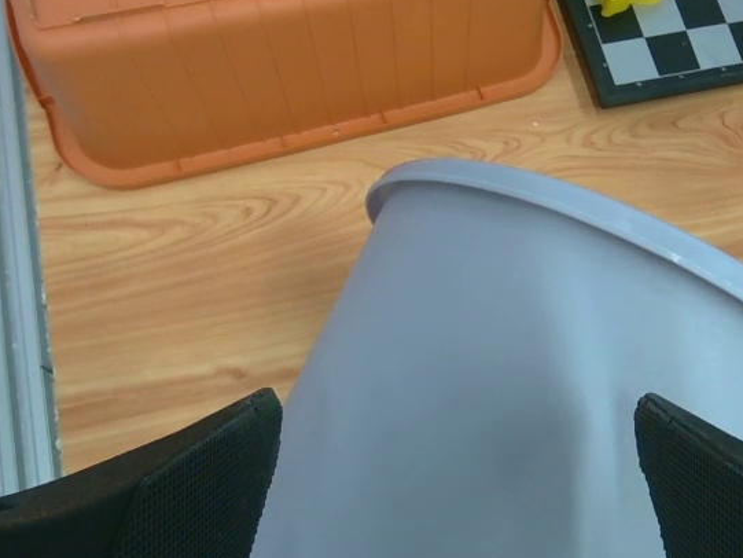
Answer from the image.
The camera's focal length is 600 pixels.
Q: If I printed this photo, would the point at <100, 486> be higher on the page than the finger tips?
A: no
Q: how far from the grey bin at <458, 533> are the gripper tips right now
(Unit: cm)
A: 4.4 cm
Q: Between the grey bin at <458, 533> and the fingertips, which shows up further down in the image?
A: the grey bin at <458, 533>
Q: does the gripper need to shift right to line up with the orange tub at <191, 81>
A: no
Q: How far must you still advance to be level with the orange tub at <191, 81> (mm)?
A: 267 mm
